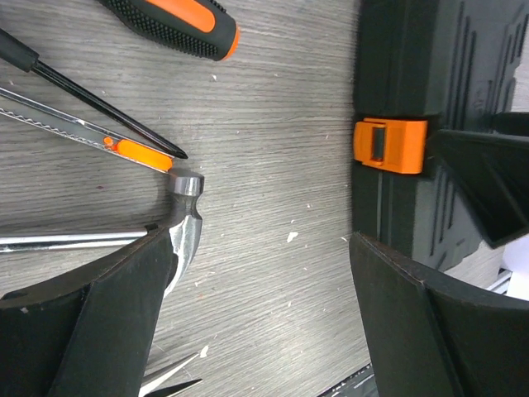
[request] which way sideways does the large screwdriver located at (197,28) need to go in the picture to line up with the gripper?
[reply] right
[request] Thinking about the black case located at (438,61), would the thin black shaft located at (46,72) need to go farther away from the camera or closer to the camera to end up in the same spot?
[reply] farther
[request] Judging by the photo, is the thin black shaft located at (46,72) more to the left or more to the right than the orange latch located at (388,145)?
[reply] left
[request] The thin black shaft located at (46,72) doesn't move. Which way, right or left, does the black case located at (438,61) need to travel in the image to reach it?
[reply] left
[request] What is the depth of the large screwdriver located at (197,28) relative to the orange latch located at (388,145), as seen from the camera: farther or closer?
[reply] closer
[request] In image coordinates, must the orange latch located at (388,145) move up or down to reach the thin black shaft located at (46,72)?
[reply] up
